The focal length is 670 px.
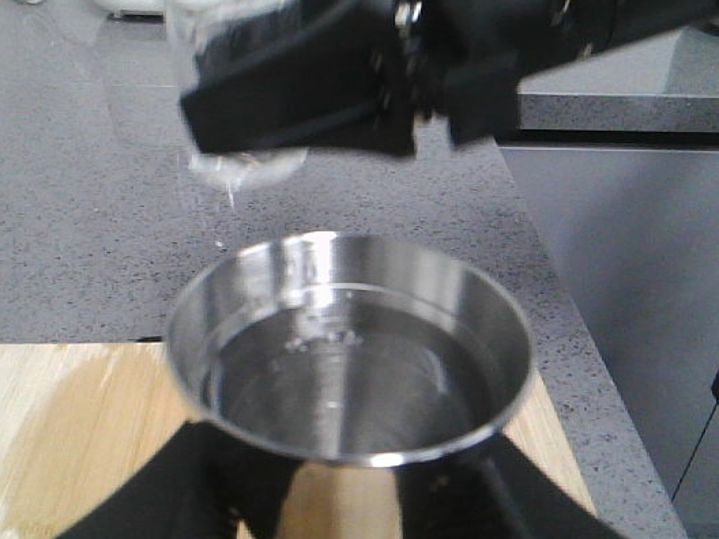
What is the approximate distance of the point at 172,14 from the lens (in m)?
0.223

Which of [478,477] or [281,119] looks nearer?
[478,477]

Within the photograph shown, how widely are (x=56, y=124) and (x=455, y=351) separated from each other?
1.876ft

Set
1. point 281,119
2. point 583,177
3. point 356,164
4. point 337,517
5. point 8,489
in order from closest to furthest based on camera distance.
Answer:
1. point 337,517
2. point 281,119
3. point 8,489
4. point 356,164
5. point 583,177

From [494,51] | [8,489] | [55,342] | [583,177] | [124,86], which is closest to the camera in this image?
[494,51]

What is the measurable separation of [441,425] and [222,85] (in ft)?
0.472

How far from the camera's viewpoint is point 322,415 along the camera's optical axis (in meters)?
0.110

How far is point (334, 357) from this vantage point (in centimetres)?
11.1

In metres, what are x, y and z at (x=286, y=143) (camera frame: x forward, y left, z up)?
(0.220, 0.024, 0.042)

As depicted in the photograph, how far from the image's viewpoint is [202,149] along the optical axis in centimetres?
21.9

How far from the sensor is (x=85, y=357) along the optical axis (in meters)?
0.321

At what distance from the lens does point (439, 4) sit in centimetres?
19.5

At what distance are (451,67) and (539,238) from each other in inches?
11.44

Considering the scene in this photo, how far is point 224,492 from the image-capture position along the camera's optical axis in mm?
93

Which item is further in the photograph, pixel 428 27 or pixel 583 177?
pixel 583 177

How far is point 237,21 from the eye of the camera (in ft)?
0.763

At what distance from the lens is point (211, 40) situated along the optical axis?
223 mm

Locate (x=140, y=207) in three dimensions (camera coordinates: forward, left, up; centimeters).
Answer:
(47.2, 15.5, 4.4)

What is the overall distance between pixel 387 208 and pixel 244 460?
41.4 cm

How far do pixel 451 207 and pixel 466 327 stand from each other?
395 millimetres

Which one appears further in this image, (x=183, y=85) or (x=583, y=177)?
(x=583, y=177)

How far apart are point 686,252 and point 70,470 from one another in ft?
2.501

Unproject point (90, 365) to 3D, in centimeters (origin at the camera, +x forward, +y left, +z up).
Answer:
(31.7, 12.7, -4.5)
